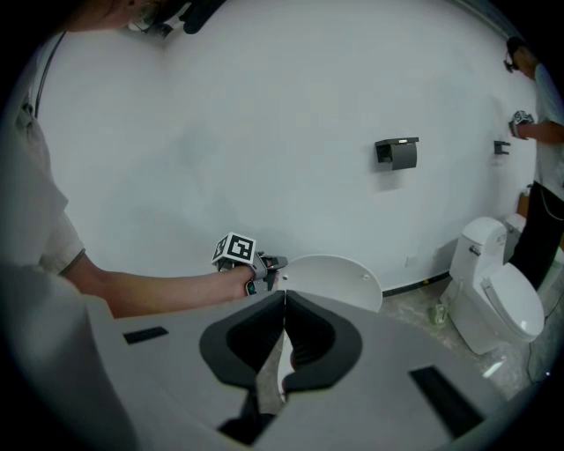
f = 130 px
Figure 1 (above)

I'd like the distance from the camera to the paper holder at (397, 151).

Depth: 40.0 cm.

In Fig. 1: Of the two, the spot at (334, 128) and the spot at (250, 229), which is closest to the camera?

The spot at (334, 128) is closest.

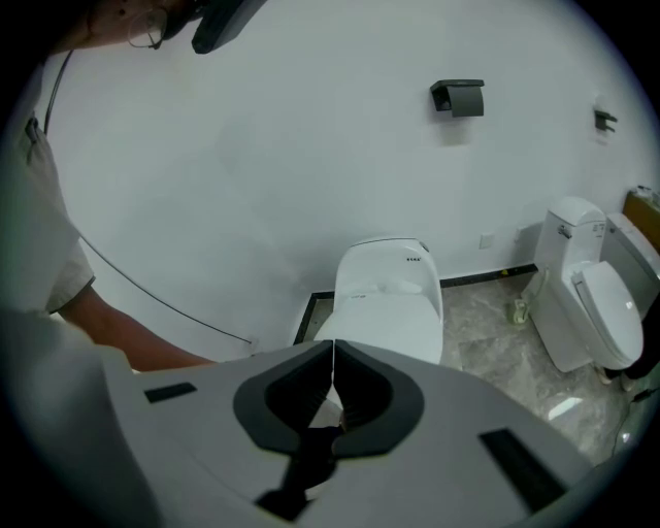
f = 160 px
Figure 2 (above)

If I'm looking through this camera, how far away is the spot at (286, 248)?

Its depth is about 100.6 cm.

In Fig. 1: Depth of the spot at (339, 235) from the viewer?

71.0 cm or so.

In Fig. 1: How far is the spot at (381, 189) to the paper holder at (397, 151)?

Estimated: 20.9 cm.

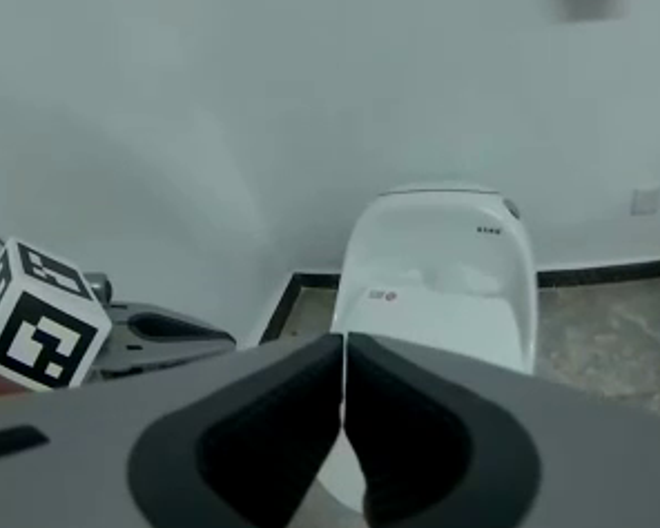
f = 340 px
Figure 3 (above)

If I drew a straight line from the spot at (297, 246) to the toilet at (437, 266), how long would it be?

About 68.8 cm apart.

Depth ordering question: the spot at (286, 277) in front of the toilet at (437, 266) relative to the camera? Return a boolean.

False

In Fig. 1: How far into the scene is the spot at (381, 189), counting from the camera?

The camera is 56.5 cm from the spot at (381, 189).

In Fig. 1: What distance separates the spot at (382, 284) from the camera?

That's 80.0 cm.

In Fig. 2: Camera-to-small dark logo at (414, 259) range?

That's 49.9 cm.

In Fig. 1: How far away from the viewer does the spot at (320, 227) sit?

Close to 71.4 cm.

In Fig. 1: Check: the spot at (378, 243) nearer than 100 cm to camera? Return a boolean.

True

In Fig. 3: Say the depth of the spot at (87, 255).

69.2 cm, roughly.

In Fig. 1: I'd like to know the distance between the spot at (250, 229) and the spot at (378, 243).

Straight line: 77.5 cm.

